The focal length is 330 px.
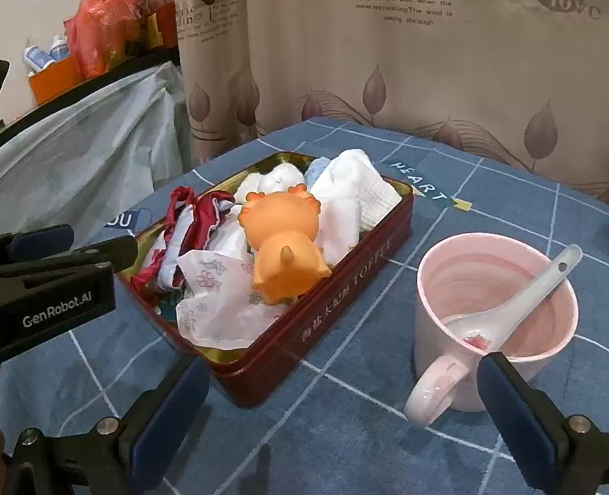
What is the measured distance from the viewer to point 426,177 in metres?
0.395

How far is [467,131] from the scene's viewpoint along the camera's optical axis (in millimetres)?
438

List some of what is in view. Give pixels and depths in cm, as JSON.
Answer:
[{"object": "pink mug", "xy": [443, 347], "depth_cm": 13.8}, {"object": "red scrunchie", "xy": [186, 219], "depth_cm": 25.1}, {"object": "dark red tin box", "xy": [345, 293], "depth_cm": 23.4}, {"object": "flowered tissue pack", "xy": [218, 293], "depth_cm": 21.0}, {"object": "white spoon", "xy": [521, 293], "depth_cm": 16.5}, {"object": "orange squeeze toy", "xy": [282, 240], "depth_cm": 20.2}]

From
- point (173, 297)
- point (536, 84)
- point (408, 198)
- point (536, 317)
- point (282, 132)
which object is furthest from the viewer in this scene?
point (282, 132)

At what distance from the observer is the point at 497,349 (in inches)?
6.62

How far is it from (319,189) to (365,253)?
7.5 centimetres

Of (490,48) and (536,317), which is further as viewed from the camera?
(490,48)

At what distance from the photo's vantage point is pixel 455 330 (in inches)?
7.69

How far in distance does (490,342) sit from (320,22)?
564 mm

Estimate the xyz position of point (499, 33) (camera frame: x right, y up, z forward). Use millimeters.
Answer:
(253, 300, 315)

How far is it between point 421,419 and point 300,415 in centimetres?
8.8

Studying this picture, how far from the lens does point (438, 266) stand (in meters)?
0.181

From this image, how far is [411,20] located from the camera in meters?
0.383

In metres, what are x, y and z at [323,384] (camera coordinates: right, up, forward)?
(0.011, -0.089, 0.199)

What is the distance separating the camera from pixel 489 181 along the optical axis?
0.376 m

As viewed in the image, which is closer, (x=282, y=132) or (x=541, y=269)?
(x=541, y=269)

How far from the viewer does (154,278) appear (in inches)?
9.53

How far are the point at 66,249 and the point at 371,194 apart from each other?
25.0 cm
